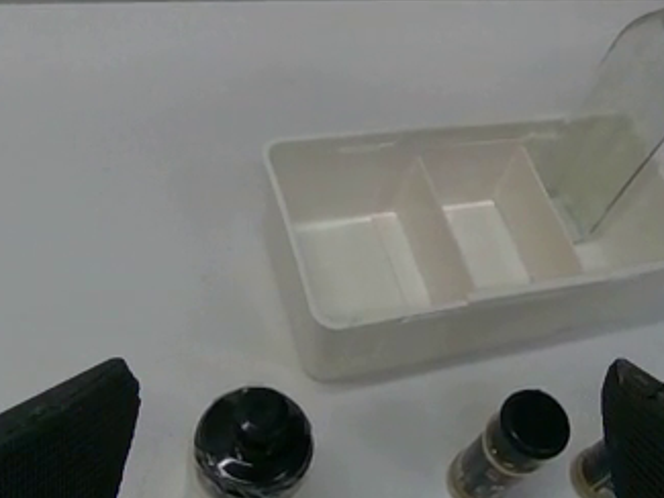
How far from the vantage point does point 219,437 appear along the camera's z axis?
38.4cm

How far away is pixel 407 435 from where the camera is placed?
524 millimetres

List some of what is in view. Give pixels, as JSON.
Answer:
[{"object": "tray", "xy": [356, 305]}]

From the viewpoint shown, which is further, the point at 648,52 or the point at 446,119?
the point at 446,119

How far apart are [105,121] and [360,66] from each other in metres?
0.225

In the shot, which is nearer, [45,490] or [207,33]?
[45,490]

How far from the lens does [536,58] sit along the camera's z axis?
76.7cm

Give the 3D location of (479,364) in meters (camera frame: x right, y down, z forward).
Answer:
(0.105, 0.082, 0.564)

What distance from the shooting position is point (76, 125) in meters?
0.617

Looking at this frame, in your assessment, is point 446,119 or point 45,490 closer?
point 45,490

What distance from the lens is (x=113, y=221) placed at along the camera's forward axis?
0.575 m

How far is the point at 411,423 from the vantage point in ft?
1.735

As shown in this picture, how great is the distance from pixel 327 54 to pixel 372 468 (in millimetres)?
375

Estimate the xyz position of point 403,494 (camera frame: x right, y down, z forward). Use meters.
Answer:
(0.046, 0.156, 0.500)

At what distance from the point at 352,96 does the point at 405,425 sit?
0.974 ft

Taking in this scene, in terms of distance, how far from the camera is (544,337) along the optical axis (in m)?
0.586

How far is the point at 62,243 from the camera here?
1.828 feet

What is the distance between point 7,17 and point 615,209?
0.507 metres
